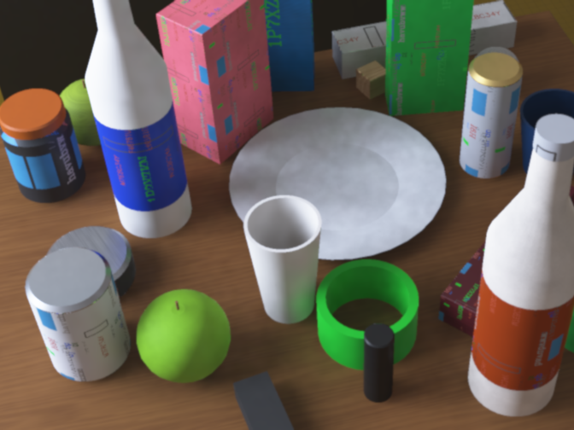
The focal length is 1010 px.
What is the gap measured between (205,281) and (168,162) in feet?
0.41

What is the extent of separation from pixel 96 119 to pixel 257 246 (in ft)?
0.69

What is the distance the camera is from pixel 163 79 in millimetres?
928

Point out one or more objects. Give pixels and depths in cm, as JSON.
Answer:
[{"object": "bottle", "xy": [530, 281], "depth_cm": 74.7}, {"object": "can", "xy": [79, 313], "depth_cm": 85.3}]

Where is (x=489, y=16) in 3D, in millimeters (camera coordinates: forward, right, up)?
(1214, 243, 239)

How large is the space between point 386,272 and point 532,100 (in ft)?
0.87

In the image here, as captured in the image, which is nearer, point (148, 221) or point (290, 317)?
point (290, 317)

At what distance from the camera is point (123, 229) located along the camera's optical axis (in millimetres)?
1058

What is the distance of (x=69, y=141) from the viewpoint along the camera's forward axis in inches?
41.36

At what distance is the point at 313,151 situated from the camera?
44.04 inches

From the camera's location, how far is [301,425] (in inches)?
34.81

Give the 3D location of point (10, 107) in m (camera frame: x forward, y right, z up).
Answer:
(1.036, -0.282, 0.109)

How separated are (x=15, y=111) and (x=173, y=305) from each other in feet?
0.97

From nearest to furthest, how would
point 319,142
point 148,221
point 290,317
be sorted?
point 290,317 < point 148,221 < point 319,142

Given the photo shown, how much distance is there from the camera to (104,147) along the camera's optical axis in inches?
38.38

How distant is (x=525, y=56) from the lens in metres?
1.22

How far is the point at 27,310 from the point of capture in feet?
3.25
